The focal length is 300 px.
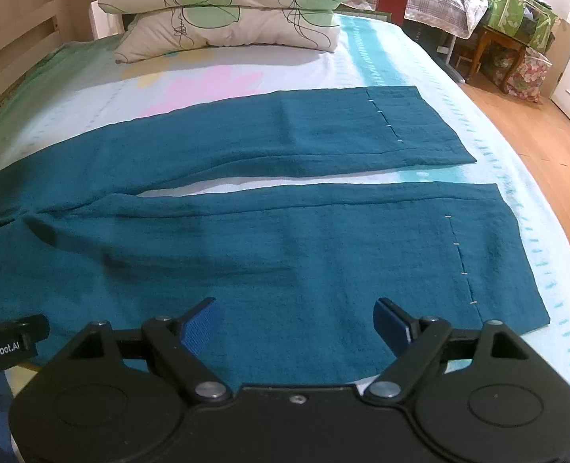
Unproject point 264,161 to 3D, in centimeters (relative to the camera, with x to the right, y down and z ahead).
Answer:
(-2.6, -9.1, 38.0)

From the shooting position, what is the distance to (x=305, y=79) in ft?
1.80

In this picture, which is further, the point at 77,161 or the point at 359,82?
the point at 359,82

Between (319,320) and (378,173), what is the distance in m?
0.22

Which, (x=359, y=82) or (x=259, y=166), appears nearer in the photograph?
(x=259, y=166)

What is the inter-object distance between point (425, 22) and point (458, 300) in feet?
5.22

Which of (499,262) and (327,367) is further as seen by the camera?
(499,262)

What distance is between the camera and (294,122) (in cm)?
43.7

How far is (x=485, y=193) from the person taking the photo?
35.8 cm

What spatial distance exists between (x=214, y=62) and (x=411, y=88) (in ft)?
1.47

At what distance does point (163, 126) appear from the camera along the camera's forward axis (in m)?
0.45

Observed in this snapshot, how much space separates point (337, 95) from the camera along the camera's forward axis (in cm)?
50.0

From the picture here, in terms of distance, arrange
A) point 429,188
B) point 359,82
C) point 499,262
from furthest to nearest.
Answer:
point 359,82 → point 429,188 → point 499,262

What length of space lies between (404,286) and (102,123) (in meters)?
0.58

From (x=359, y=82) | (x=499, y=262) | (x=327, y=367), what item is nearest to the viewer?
(x=327, y=367)

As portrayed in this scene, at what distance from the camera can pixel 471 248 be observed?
0.984 feet

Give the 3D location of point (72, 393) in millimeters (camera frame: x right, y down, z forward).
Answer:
(-50, 36, 48)

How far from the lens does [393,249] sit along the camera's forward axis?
302 mm

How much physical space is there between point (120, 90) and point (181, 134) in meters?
0.31

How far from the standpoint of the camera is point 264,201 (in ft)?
1.11

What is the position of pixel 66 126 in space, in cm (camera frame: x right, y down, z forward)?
(-47.4, -23.2, 49.0)

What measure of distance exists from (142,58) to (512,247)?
0.89 meters

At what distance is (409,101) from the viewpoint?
0.50 meters
